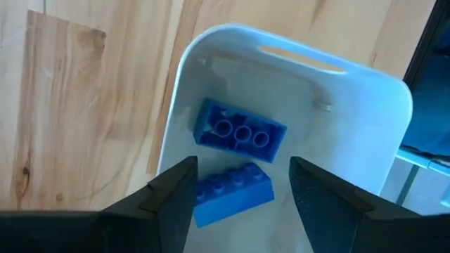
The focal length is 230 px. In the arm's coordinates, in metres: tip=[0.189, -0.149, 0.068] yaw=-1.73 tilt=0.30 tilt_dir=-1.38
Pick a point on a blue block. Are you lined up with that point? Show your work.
Blue block: at (232, 130)
Where the gripper would land: (217, 135)
Error right in the image ≈ 0.011 m
Error up in the image ≈ 0.004 m
Image right, in the arm's axes = (cos(yaw), sin(yaw)) = (cos(-1.73), sin(-1.73)) = (-0.159, -0.987)
Image up, in the arm's axes = (-sin(yaw), cos(yaw)) = (0.987, -0.159)
Move = error right * image right + error up * image up = 0.011 * (-0.159, -0.987) + 0.004 * (0.987, -0.159) = (0.002, -0.011) m
Target = tip + move = (0.189, -0.149) + (0.002, -0.011) = (0.191, -0.160) m
Distance to move = sqrt(0.002^2 + (-0.011)^2) = 0.011 m
Lined up (within 0.02 m)? 0.011 < 0.02, so yes
